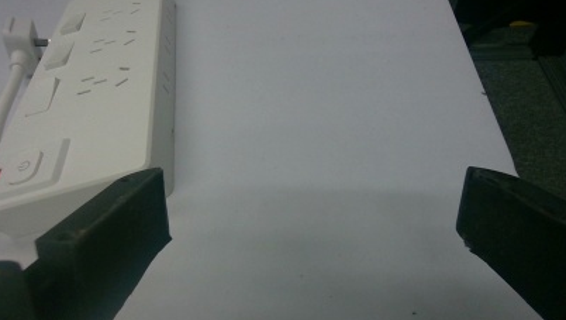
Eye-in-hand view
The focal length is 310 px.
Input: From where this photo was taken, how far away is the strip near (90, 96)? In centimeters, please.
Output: In camera coordinates, the strip near (90, 96) has a depth of 17.5 centimetres.
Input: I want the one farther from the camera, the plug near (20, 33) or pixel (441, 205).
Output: As for the plug near (20, 33) and pixel (441, 205), the farther away is the plug near (20, 33).
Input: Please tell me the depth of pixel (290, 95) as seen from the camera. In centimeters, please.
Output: In camera coordinates, pixel (290, 95) has a depth of 18.7 centimetres.
